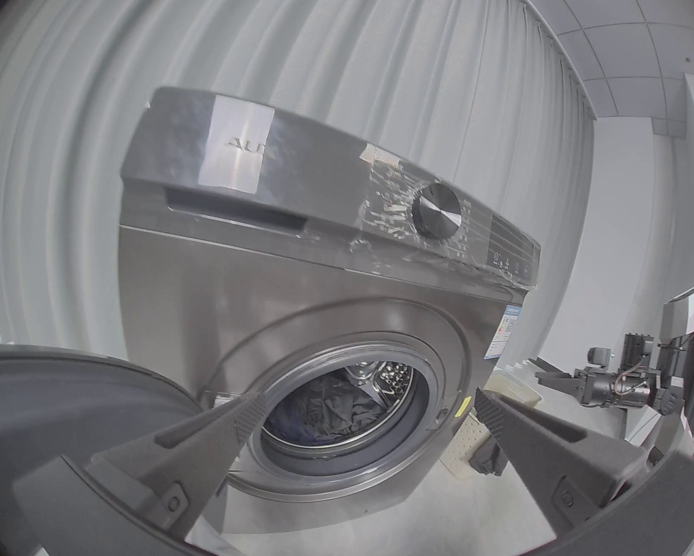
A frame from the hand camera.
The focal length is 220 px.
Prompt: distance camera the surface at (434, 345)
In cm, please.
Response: Somewhere near 30.2 cm.

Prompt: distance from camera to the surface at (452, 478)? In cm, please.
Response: The surface at (452, 478) sits about 60.0 cm away.

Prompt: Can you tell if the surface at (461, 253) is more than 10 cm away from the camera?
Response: yes

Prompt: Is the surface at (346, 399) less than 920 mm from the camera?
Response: yes

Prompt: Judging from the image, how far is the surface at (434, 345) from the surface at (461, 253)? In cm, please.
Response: I get 14.3 cm.

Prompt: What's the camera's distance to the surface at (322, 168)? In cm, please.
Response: Roughly 17.7 cm from the viewpoint.

